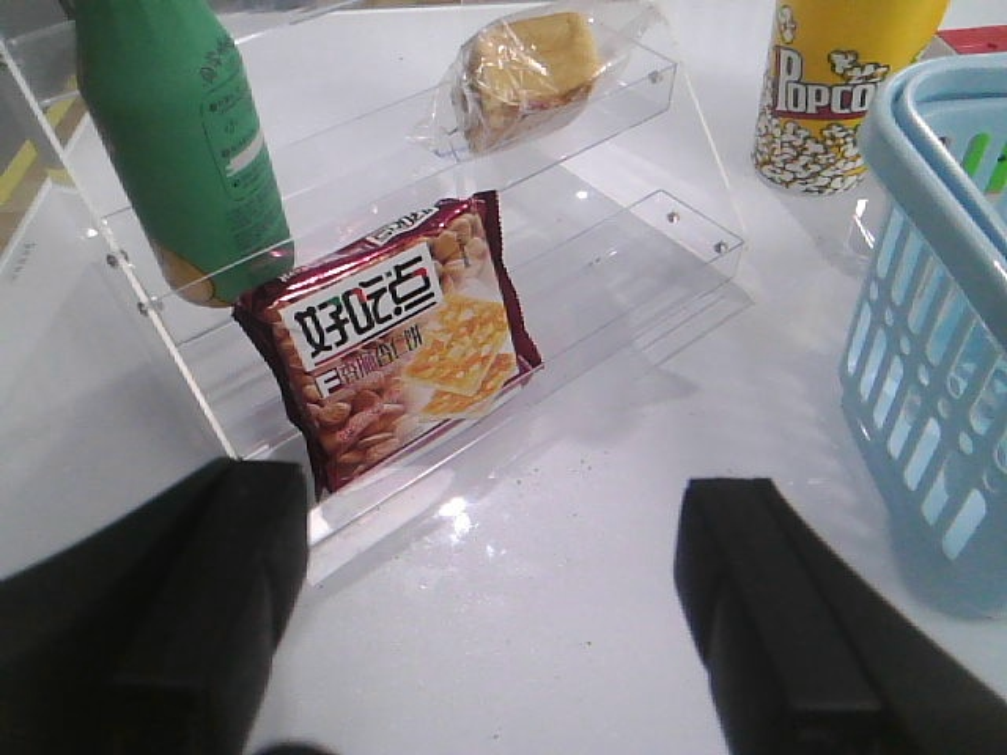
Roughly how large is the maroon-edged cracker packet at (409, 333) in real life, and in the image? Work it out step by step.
Actual size ≈ 13.7 cm
Edges: (282, 396), (512, 284)
Size in pixels = √((512 − 282)² + (396 − 284)²) = 256 px
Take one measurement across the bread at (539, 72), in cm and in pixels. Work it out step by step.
Actual size ≈ 8.2 cm
Edges: (453, 98), (596, 56)
Size in pixels = √((596 − 453)² + (98 − 56)²) = 149 px
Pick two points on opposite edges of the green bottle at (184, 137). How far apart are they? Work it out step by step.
Actual size ≈ 6.5 cm
Edges: (115, 169), (254, 106)
Size in pixels = √((254 − 115)² + (169 − 106)²) = 153 px
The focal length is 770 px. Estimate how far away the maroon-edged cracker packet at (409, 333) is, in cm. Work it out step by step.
Depth = focal length × actual size ÷ size in pixels = 770 × 13.7 ÷ 256 = 41.2 cm
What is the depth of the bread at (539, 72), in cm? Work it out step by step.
Depth = focal length × actual size ÷ size in pixels = 770 × 8.2 ÷ 149 = 42.4 cm
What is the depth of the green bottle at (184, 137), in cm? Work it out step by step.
Depth = focal length × actual size ÷ size in pixels = 770 × 6.5 ÷ 153 = 32.7 cm
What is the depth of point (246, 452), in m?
0.445
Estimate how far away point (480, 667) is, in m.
0.359
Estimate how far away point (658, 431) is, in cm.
44.7
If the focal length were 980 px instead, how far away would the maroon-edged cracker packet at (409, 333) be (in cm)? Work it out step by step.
Depth = focal length × actual size ÷ size in pixels = 980 × 13.7 ÷ 256 = 52.4 cm
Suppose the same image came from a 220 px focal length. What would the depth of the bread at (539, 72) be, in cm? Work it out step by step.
Depth = focal length × actual size ÷ size in pixels = 220 × 8.2 ÷ 149 = 12.1 cm
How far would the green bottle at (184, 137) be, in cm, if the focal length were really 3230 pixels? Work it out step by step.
Depth = focal length × actual size ÷ size in pixels = 3230 × 6.5 ÷ 153 = 137.2 cm
